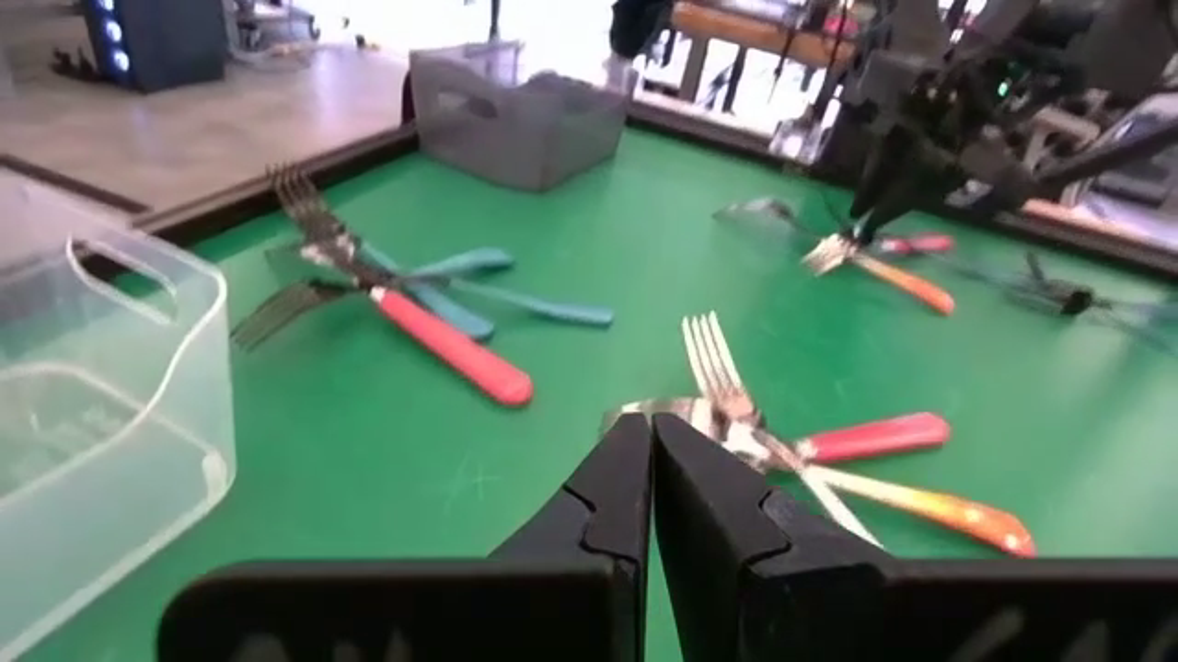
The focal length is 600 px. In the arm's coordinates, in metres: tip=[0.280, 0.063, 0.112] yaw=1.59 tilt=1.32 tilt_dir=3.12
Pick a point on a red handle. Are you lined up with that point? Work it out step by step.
Red handle: at (505, 383)
Going straight down, the gripper lands: below the image
Gap right in the image ~ -0.034 m
Gap up in the image ~ 0.143 m
Image right, in the arm's axes = (cos(yaw), sin(yaw)) = (cos(1.59), sin(1.59)) = (-0.019, 1.000)
Image up, in the arm's axes = (-sin(yaw), cos(yaw)) = (-1.000, -0.019)
Move = gap right * image right + gap up * image up = -0.034 * (-0.019, 1.000) + 0.143 * (-1.000, -0.019) = (-0.142, -0.037) m
New position = tip + move = (0.280, 0.063) + (-0.142, -0.037) = (0.138, 0.026) m
Distance to move = sqrt((-0.142)**2 + (-0.037)**2) = 0.147 m
Lined up (within 0.02 m)? 0.147 >= 0.02, so no
